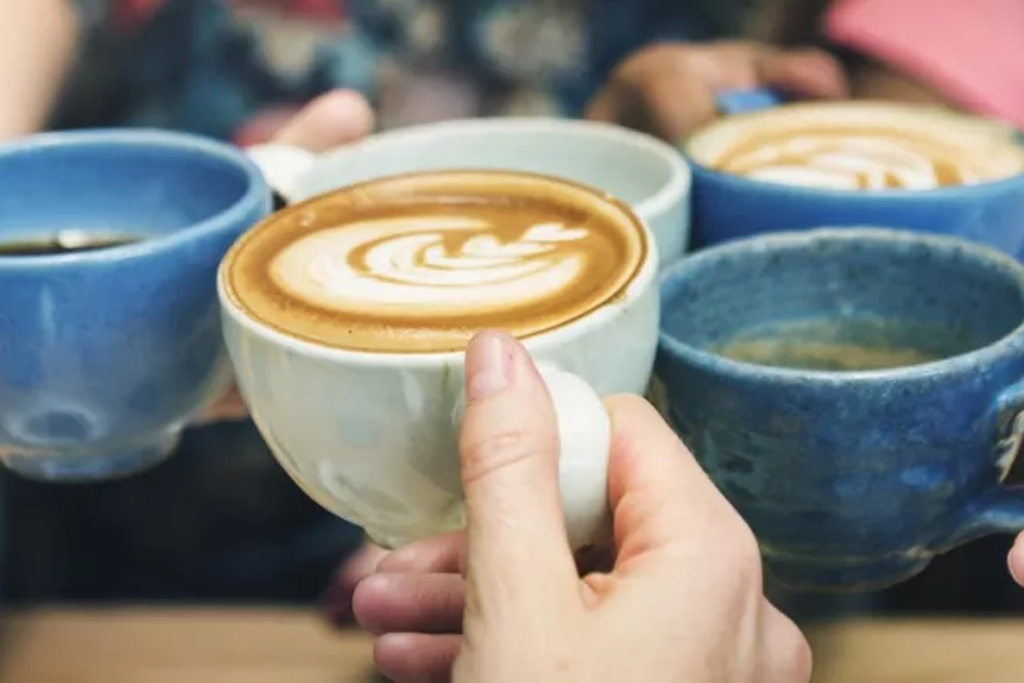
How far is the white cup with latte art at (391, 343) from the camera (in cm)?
38.2
